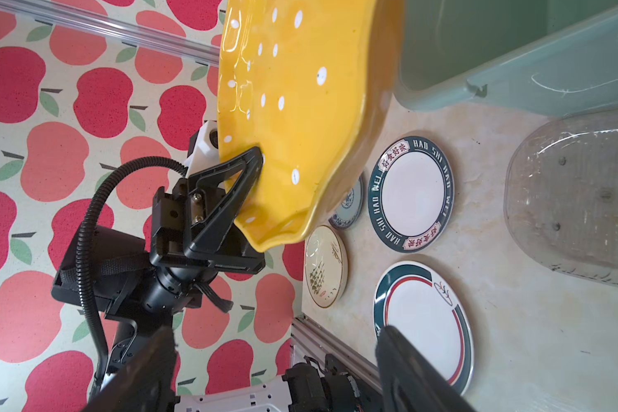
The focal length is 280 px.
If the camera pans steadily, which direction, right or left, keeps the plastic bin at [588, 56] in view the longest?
right
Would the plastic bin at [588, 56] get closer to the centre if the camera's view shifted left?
no
